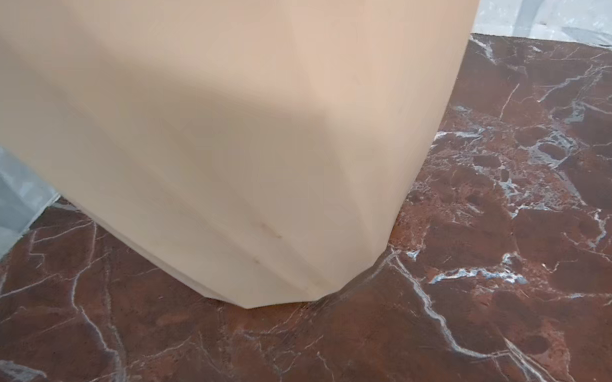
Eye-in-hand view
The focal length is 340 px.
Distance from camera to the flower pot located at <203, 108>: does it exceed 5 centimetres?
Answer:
yep
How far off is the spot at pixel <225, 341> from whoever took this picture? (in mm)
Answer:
174 millimetres
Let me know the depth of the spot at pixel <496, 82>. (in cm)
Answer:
29.3 centimetres
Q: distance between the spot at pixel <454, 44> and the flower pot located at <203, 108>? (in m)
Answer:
0.075 metres
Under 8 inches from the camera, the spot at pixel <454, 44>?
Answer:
yep
